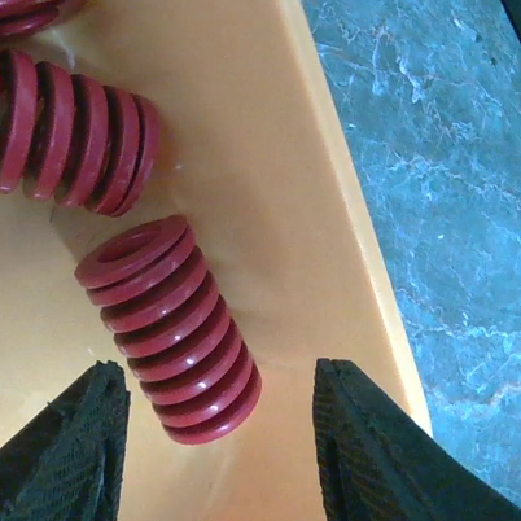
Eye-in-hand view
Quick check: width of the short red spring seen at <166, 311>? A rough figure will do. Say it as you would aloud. Three centimetres.
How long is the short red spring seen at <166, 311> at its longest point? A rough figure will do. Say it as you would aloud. Six centimetres.
